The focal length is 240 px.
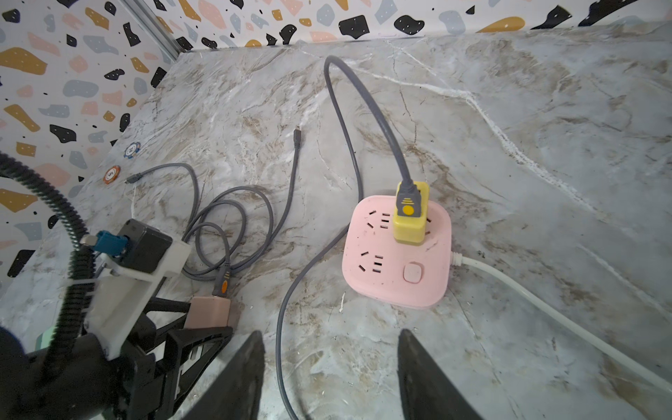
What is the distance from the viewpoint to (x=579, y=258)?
0.671ft

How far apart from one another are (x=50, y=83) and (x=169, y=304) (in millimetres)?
578

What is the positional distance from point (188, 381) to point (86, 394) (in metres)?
0.070

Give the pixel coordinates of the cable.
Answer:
(279, 345)

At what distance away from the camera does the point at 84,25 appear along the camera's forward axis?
20.06 inches

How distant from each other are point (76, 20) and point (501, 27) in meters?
0.818

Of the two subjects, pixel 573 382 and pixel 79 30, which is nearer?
pixel 573 382

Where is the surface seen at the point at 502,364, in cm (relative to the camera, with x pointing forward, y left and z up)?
(19.2, -14.0, -11.8)

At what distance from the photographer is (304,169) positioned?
33.9 cm

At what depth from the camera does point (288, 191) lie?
32.9 centimetres

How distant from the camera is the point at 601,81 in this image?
0.263 m

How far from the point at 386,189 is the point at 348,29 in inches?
13.43

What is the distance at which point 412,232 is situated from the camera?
19.3 centimetres

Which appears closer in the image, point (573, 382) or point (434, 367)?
point (434, 367)

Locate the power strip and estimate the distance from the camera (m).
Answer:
(385, 284), 0.214 m

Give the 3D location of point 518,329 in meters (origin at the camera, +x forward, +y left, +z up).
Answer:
(0.197, -0.157, -0.094)

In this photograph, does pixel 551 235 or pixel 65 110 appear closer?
pixel 551 235

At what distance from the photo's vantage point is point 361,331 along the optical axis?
0.759 feet

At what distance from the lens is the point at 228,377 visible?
0.070 m
